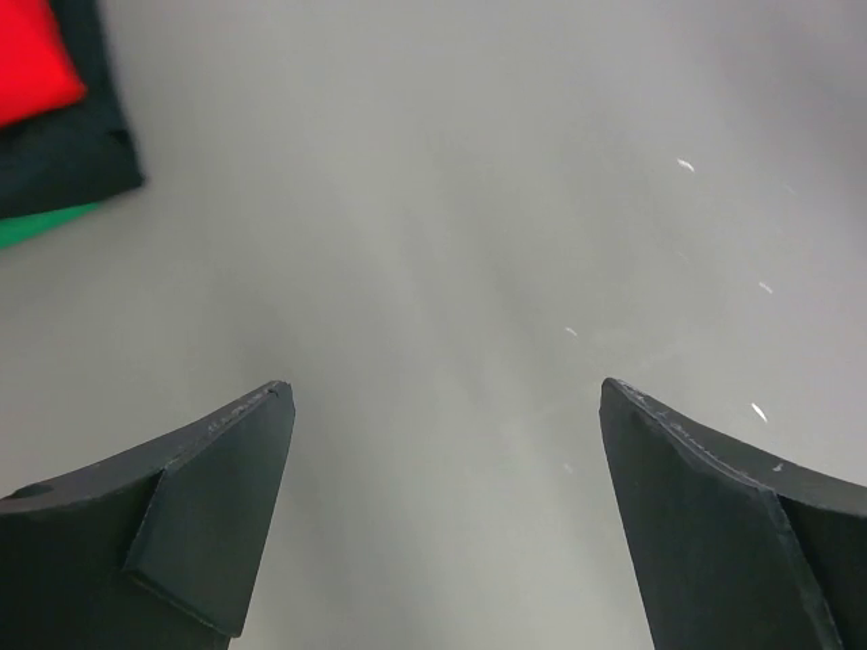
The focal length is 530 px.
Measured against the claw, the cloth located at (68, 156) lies left.
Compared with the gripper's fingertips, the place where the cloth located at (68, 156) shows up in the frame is higher.
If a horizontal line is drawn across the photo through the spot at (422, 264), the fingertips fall below it.
